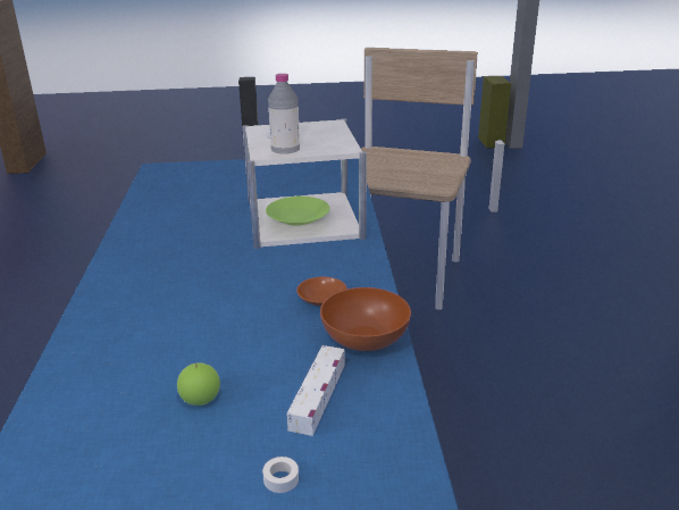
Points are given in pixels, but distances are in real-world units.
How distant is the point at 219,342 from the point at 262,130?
0.673m

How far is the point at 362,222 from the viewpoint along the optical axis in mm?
1688

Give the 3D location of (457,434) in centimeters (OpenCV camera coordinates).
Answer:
(33.3, 50.9, 196.0)

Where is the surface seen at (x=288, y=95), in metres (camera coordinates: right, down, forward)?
(-0.116, -0.365, 1.560)

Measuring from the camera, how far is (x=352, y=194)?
6.442ft

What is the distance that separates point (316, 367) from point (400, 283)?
1.538 m

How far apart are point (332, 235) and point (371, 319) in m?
0.382

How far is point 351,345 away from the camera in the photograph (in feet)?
4.119

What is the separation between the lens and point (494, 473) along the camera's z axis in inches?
72.12

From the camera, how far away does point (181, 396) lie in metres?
1.147

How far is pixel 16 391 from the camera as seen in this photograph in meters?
2.135

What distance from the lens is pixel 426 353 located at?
2.297 m

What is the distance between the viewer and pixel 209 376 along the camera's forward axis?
3.745 ft

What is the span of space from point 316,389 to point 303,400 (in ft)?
0.114

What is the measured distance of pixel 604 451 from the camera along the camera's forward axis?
1.901m

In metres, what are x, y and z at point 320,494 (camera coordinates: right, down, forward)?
(-0.027, 0.347, 0.993)

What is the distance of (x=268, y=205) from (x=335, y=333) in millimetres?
653

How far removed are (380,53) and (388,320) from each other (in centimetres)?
149.4
